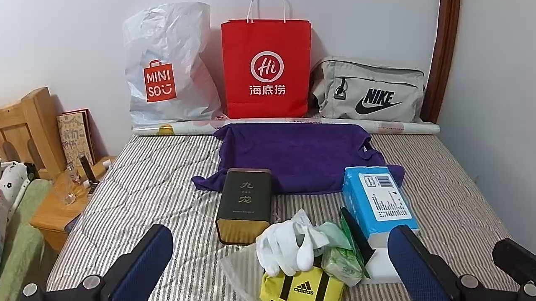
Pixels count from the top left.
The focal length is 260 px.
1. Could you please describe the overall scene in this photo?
The photo shows a striped surface, which looks like a bed or mattress, with various items laid out on it. At the back are a white plastic bag, a red paper bag and a light-coloured Nike bag, with a purple cloth in front of them. Nearer the camera are a dark box, a blue and white package, a white glove-like item and a yellow and black Adidas item, with dark gripper parts at the bottom edges.
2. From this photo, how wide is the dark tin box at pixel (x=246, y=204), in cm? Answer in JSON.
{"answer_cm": 7.9}
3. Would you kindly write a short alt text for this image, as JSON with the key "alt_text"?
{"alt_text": "Shopping bags, a purple cloth, boxes and other small items arranged on a striped surface, seen from a gripper camera."}
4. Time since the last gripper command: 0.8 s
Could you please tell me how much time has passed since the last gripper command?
It has been 0.8 s since the last gripper command.
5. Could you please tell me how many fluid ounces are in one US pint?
16 US fluid ounces.
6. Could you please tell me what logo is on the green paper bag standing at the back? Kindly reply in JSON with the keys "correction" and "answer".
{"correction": "The paper bag at the back is red, not green.", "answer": "It has a white round logo reading 'Hi', with Chinese characters below it."}
